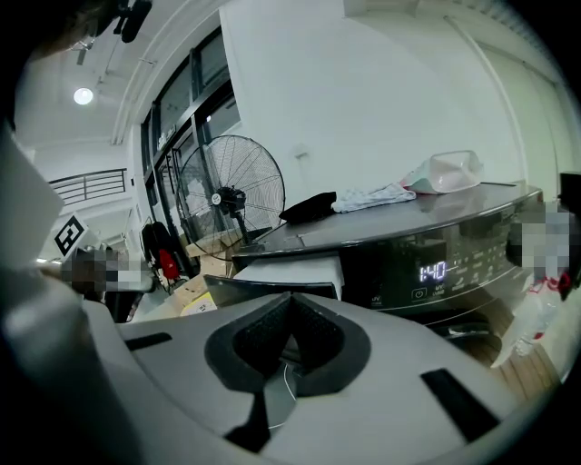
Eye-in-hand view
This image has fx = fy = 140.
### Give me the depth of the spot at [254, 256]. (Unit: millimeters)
218 mm from the camera.

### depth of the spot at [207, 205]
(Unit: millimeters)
The spot at [207, 205] sits about 1823 mm away.

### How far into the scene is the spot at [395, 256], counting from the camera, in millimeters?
Looks like 123 mm.

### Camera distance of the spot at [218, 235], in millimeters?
About 1277 mm from the camera.

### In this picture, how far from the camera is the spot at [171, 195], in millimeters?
2159 mm from the camera.

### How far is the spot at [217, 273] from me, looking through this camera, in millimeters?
It's 1193 mm away.

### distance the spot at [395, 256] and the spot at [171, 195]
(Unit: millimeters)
Approximately 3297 mm.

